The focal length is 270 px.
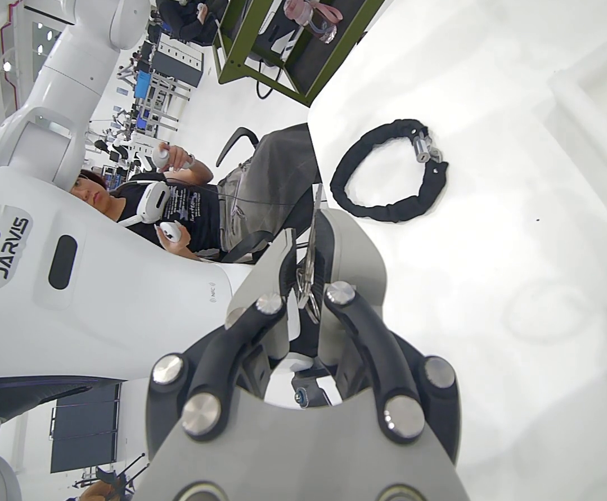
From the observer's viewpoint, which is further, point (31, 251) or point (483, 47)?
point (483, 47)

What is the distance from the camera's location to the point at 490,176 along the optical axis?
330mm

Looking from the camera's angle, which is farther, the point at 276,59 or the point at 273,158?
the point at 276,59

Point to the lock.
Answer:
(422, 145)

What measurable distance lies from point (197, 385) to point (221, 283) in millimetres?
465

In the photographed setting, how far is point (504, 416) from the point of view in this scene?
11.53 inches

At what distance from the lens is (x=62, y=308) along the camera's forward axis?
0.950ft

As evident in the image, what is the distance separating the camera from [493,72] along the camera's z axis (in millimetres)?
331

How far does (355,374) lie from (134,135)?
21.226 feet

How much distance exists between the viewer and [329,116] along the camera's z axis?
62.2cm

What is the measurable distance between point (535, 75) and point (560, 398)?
1.234 ft

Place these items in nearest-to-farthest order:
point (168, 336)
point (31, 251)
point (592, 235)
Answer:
point (592, 235) < point (31, 251) < point (168, 336)

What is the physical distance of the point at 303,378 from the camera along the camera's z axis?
40.24 inches

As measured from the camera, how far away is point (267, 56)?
1080 millimetres

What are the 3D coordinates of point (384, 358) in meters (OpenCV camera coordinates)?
(0.020, 0.028, 0.069)

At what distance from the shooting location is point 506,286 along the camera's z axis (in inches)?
12.10

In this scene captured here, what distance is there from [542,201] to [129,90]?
21.194ft

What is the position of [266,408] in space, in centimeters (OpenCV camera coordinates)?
(-0.9, 3.7, 6.5)
